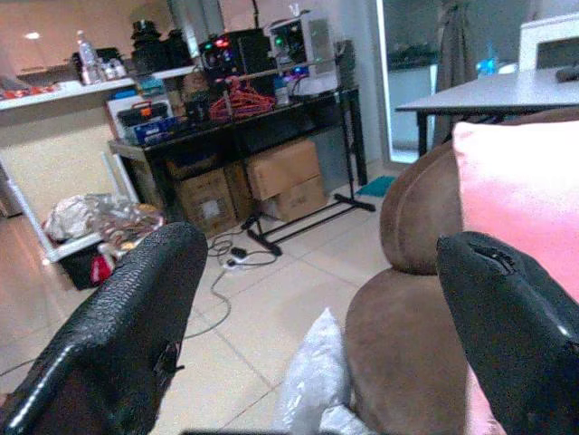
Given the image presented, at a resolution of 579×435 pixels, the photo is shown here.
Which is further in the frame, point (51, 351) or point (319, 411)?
point (319, 411)

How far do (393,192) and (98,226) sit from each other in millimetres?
1426

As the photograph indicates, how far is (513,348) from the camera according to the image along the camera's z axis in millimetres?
70

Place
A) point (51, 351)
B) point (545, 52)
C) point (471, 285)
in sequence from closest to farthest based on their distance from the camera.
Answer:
point (51, 351)
point (471, 285)
point (545, 52)

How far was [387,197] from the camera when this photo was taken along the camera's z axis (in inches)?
37.32

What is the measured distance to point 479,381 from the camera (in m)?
0.08

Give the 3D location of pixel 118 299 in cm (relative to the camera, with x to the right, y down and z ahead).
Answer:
(-3.0, 1.4, 6.4)

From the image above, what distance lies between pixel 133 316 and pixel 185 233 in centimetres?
3.2

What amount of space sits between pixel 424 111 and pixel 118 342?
126.2 centimetres

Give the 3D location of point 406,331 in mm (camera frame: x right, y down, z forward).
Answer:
(226, 228, 735)

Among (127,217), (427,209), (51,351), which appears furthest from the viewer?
(127,217)

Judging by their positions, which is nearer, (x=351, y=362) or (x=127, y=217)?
(x=351, y=362)

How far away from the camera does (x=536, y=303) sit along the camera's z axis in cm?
6.6

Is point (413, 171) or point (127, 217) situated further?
point (127, 217)

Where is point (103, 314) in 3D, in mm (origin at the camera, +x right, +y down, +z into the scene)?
(-32, 17, 62)

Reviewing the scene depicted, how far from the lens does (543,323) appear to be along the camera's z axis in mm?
63

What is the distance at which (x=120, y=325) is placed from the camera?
62mm

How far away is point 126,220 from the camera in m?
1.69

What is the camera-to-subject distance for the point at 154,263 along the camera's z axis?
2.91 inches

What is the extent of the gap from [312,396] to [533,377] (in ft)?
2.35

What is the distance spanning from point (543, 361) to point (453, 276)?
1.35 inches

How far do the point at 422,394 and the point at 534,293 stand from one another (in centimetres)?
64.0

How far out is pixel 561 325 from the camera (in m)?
0.06
